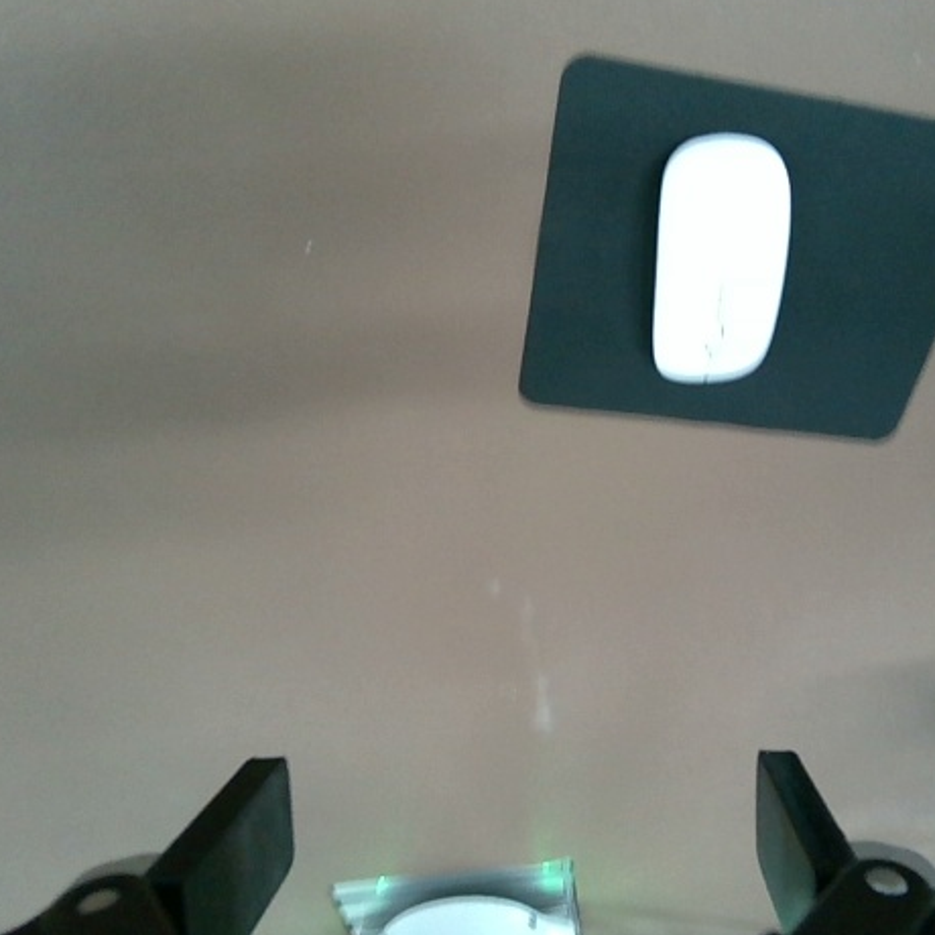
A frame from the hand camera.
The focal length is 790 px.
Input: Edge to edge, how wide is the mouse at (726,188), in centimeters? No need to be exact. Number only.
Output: 6
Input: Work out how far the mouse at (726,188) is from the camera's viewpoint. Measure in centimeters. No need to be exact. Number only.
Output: 33
